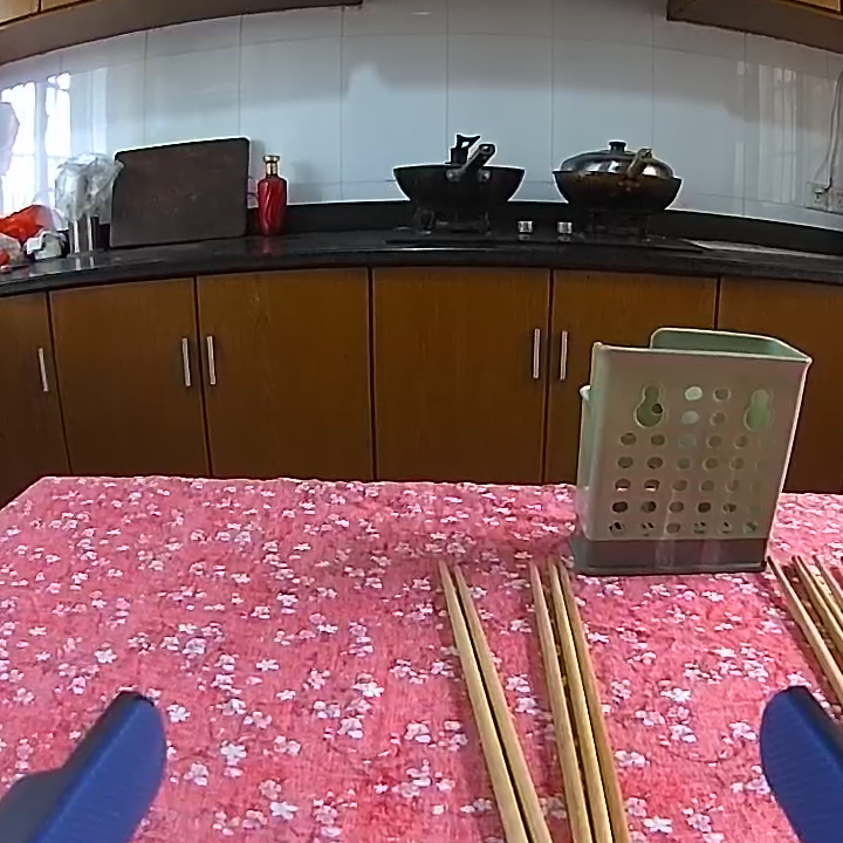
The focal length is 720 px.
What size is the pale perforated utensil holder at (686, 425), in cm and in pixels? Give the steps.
Real size ≈ 15.4 cm
Opposite edges: (682, 572), (699, 331)
Size in pixels = √((699 - 682)² + (572 - 331)²) = 242 px
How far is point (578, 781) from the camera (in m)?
0.270
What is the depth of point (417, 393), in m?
1.538
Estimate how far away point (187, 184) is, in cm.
177.7
